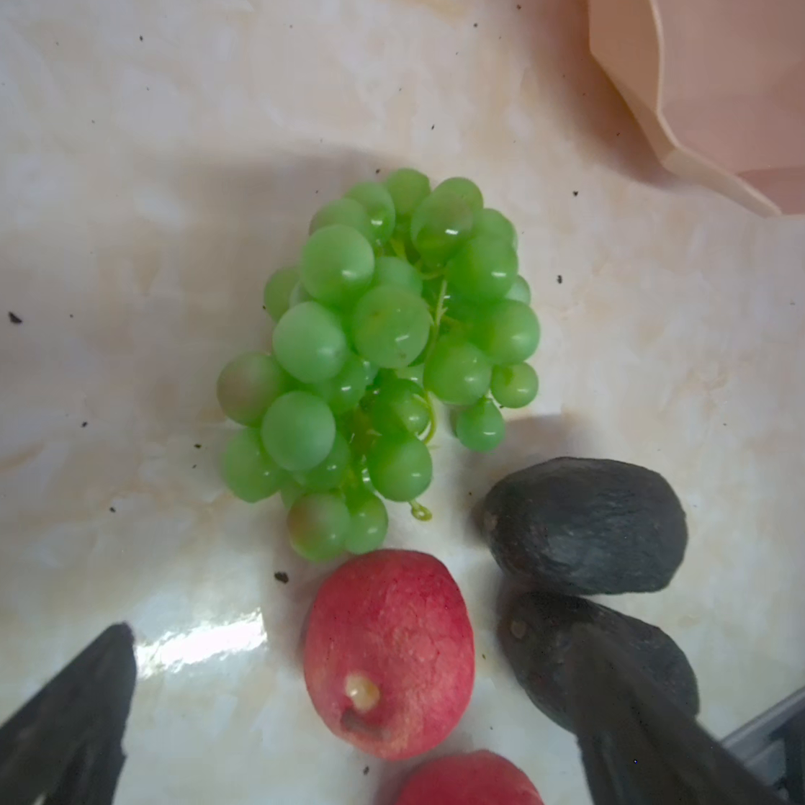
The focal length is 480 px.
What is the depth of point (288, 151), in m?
0.18
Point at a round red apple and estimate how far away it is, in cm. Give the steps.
Position in the image: (388, 653)
Endpoints: (302, 655), (474, 655)
Apparent size = 474 - 302 = 172 px
True size ≈ 5.2 cm
Distance = focal length · true size / apparent size = 480 · 5.2 / 172 = 14.5 cm
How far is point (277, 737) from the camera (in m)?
0.17
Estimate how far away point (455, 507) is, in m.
0.21
